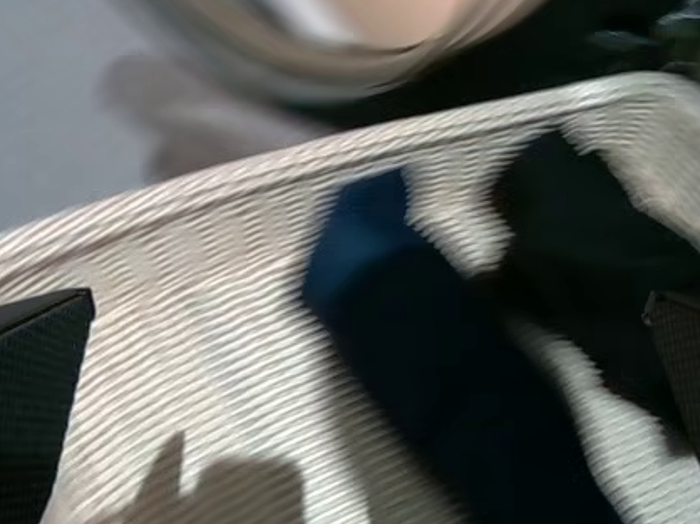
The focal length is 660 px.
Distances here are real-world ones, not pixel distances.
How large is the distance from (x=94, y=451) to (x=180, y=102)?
605mm

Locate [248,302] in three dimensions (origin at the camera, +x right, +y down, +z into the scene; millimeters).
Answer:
(-54, 22, 347)

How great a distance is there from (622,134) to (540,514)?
277 millimetres

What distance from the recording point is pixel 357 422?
330 millimetres

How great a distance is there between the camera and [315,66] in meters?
0.420

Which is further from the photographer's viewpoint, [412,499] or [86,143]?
[86,143]

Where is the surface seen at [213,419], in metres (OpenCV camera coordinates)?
(-0.066, 0.077, 0.314)

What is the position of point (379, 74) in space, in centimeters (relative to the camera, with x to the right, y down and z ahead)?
(1.7, -11.3, 39.4)

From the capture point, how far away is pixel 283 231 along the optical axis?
0.355 metres

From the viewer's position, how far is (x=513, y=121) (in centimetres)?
39.1

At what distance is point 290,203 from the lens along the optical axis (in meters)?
0.344

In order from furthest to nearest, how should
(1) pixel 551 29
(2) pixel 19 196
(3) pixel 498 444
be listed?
(2) pixel 19 196 > (1) pixel 551 29 > (3) pixel 498 444

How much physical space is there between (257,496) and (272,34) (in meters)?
0.286

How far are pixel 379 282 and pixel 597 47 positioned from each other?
0.220 m

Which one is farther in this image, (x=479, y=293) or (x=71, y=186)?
(x=71, y=186)

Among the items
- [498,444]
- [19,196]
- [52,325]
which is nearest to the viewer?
[52,325]

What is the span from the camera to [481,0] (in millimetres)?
375

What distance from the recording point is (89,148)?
773 millimetres

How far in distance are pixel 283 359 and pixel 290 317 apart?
24 mm

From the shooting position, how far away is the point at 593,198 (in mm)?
382

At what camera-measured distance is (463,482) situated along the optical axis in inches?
11.92

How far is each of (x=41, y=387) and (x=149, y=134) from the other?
29.53 inches

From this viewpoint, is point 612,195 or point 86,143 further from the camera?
point 86,143
